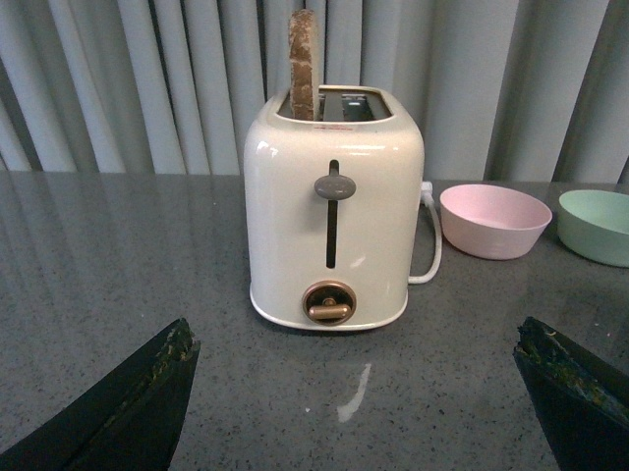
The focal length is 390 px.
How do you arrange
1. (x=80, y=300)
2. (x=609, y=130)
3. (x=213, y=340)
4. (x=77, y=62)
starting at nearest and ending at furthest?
1. (x=213, y=340)
2. (x=80, y=300)
3. (x=77, y=62)
4. (x=609, y=130)

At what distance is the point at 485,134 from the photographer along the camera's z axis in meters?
0.579

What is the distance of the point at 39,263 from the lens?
1.277 feet

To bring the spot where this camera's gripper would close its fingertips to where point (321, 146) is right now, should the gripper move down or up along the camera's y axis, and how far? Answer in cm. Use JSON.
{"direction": "up", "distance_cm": 7.7}

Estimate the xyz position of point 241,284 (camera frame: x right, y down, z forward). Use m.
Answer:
(-0.068, 0.040, 0.365)

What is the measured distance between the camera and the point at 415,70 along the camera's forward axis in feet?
1.856

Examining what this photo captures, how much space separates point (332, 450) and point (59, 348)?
214 millimetres

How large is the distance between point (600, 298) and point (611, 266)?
0.240 feet

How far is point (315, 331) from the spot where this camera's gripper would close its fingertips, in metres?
0.215

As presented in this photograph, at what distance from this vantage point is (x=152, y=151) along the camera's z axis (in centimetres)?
60.5

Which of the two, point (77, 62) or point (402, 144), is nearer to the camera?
point (402, 144)

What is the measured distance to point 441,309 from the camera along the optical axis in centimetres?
33.8

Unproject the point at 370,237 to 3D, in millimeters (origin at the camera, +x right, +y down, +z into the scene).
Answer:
(36, -2, 255)

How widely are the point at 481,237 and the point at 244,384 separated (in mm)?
272

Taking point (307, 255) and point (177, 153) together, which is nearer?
point (307, 255)

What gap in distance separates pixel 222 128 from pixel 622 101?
0.569 metres

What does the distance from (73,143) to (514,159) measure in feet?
2.300

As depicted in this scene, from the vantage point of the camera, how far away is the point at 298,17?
282 millimetres

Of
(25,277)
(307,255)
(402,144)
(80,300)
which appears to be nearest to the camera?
(402,144)

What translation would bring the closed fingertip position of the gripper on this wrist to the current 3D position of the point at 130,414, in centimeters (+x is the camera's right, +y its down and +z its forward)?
(-4.2, 1.0, -3.2)

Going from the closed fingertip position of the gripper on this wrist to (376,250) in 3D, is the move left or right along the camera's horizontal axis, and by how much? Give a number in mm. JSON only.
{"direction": "right", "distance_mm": 33}

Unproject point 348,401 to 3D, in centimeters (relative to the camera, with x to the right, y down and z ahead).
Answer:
(2.2, 10.5, 25.5)

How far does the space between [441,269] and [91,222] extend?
40.5 cm

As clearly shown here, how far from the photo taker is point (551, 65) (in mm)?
525

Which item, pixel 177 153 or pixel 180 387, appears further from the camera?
pixel 177 153

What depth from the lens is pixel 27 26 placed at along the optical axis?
0.522m

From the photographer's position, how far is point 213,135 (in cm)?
58.8
